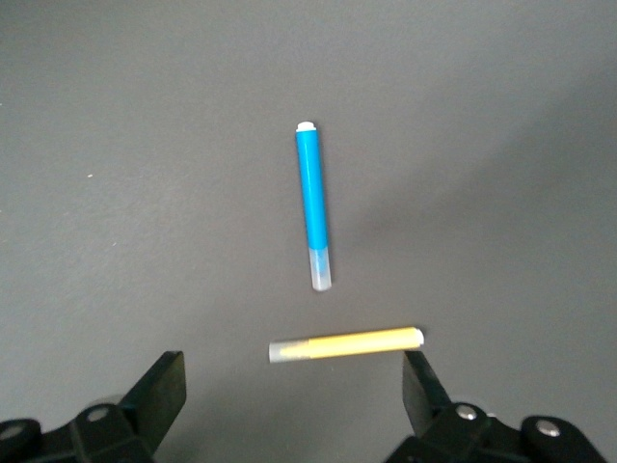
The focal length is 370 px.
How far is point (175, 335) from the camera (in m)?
0.324
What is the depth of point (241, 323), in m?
0.322
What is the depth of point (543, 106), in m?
0.285
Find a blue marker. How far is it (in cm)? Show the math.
Location: (307, 139)
Edge pixels: (305, 121), (324, 289)
Apparent size = √((324 − 305)² + (289 − 121)²) = 169 px
Physical size ≈ 13.5 cm
Distance from the camera = focal length × physical size ÷ apparent size = 370 × 13.5 ÷ 169 = 29.6 cm
